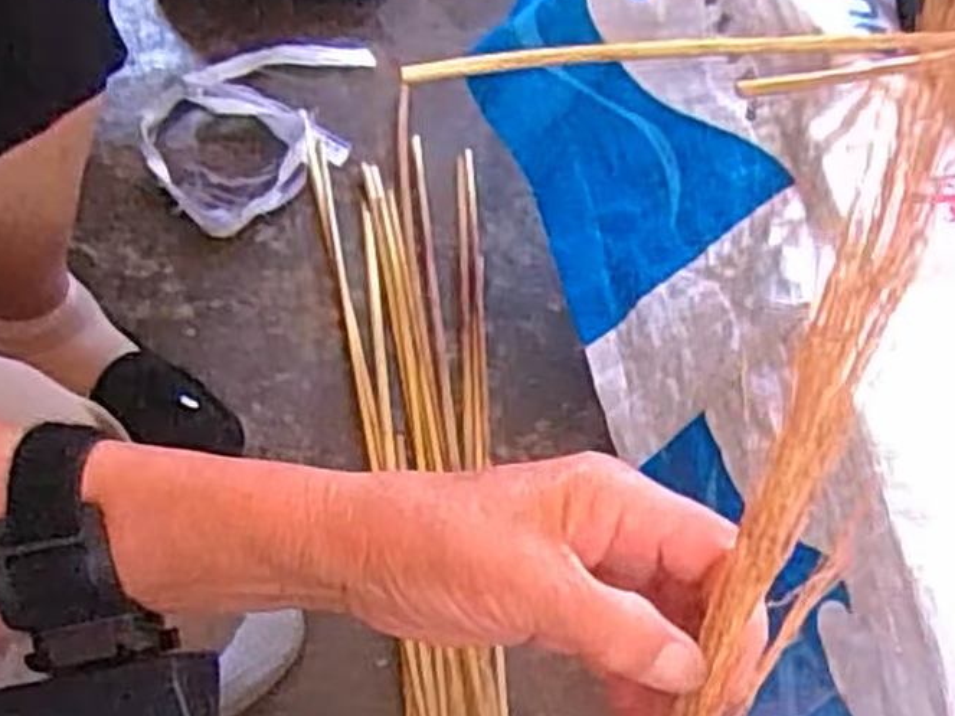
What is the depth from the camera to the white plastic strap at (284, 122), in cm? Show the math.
Edges: (159, 187), (376, 56)
Physical size across the view ≈ 23.5 cm
Size in the image = √((376 - 159)² + (187 - 56)²) = 253 px
Focal length ≈ 1100 px
Depth = focal length · physical size / size in the image = 1100 · 23.5 / 253 = 102.2 cm
